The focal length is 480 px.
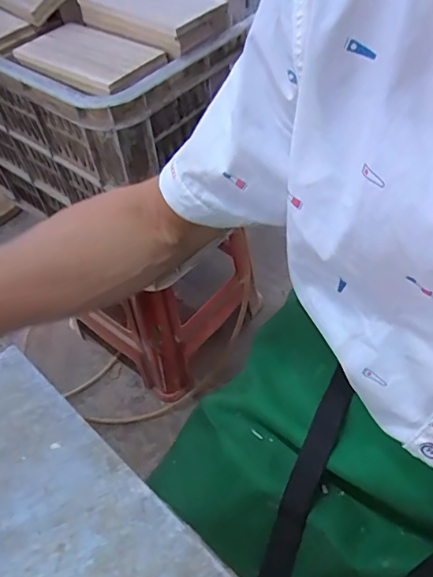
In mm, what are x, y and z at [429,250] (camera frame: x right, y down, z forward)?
(102, -18, 226)

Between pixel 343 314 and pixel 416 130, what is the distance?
132 millimetres

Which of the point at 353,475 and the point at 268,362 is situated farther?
the point at 268,362

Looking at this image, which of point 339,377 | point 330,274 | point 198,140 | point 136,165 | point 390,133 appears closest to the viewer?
point 390,133

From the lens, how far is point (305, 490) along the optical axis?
39.1 cm

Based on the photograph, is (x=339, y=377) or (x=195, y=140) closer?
(x=195, y=140)

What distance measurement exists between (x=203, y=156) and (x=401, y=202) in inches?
5.41

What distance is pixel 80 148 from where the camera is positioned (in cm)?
56.9

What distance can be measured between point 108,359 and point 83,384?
80mm

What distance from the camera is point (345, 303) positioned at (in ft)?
1.014

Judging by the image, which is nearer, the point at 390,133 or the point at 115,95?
the point at 390,133

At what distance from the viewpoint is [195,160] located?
1.038 ft

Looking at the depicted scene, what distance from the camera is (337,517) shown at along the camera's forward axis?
39.7 cm

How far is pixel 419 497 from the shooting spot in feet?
1.191

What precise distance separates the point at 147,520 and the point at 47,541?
0.071 metres

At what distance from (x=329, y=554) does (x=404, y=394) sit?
0.565 feet

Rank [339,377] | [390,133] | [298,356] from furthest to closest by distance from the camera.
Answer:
[298,356] → [339,377] → [390,133]

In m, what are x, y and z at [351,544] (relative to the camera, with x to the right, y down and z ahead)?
(0.108, 0.205, 0.383)

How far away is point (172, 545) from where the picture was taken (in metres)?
0.337

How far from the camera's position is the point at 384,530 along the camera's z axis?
0.393 metres

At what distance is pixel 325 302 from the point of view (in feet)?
1.049

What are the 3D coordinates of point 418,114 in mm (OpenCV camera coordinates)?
(92, -79, 215)

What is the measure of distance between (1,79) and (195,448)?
0.464 metres
